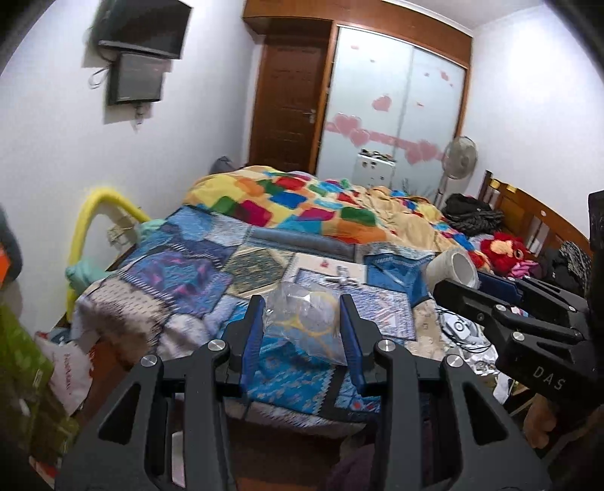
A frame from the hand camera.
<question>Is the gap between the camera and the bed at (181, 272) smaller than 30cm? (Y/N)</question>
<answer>N.</answer>
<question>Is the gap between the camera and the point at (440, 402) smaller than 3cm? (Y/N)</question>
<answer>N.</answer>
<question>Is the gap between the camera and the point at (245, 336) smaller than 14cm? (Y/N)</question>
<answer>Y.</answer>
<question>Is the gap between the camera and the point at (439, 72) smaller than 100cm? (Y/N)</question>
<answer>N.</answer>
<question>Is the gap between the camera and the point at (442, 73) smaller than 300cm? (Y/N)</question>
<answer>Y.</answer>
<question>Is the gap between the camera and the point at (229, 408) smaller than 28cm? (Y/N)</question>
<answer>N.</answer>
